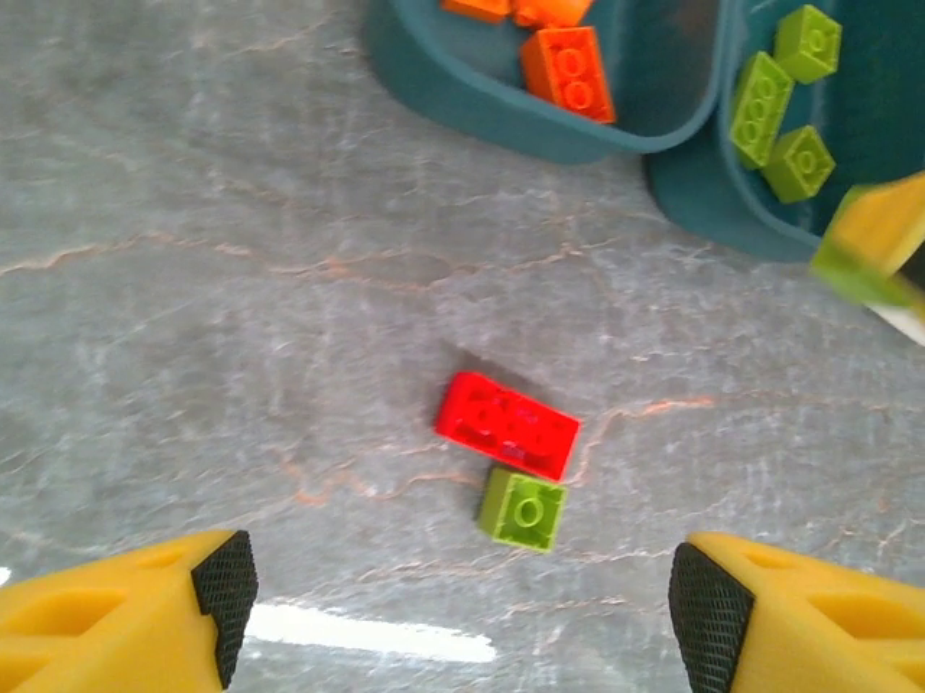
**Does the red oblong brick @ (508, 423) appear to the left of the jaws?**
Nope.

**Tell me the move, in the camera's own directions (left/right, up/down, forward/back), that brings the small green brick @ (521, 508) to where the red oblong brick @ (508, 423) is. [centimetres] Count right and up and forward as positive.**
-0.7, 4.2, -1.0

